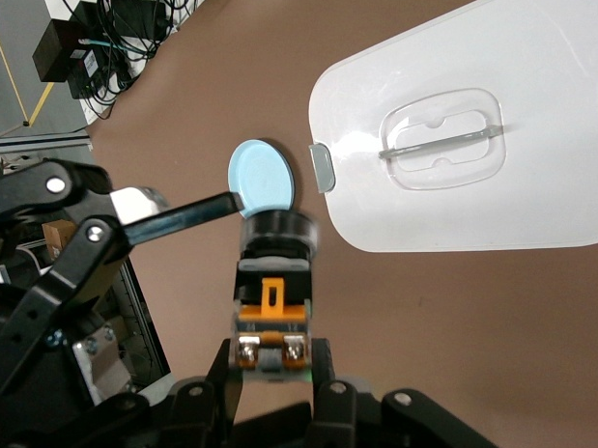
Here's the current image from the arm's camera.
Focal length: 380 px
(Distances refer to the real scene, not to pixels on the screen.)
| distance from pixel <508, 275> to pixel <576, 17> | 33.8 centimeters |
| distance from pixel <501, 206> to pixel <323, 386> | 32.0 centimeters |
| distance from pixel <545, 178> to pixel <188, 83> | 75.5 centimeters |
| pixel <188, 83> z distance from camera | 85.1 centimeters |
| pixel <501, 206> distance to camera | 36.4 centimeters |
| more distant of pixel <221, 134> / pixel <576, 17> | pixel <221, 134> |
